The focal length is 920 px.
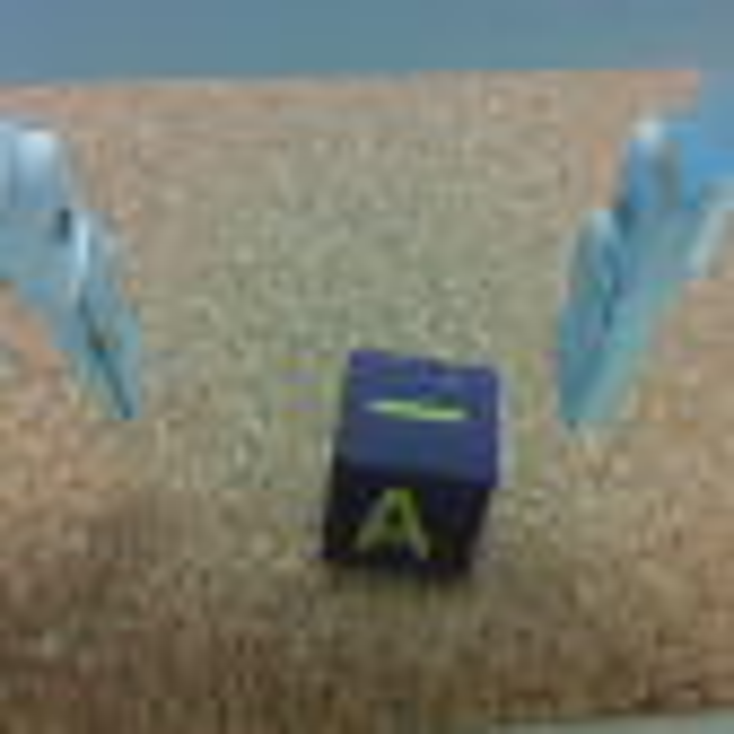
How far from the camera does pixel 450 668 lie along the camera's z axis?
0.669 feet

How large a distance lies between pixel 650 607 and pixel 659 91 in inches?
10.67

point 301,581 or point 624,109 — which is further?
point 624,109

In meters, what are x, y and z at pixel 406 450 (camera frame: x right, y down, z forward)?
(0.007, 0.018, 0.197)

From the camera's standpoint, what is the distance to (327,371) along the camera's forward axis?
10.52 inches

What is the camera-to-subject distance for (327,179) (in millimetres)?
338

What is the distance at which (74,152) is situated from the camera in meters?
0.334

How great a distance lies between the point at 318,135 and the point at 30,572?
21.0 centimetres

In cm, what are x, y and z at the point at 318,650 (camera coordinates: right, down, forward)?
(-1.3, 6.3, 20.4)

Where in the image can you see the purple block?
[415,458]

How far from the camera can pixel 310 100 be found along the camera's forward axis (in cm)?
37.8

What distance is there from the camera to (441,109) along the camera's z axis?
38.3 centimetres

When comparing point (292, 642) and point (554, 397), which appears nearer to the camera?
point (292, 642)

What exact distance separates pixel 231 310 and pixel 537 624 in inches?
5.18

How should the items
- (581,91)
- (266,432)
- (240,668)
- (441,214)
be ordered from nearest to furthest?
1. (240,668)
2. (266,432)
3. (441,214)
4. (581,91)

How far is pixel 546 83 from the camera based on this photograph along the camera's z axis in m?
0.409

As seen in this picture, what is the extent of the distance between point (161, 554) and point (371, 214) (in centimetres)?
15.4

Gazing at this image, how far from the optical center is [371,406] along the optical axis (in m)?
0.204
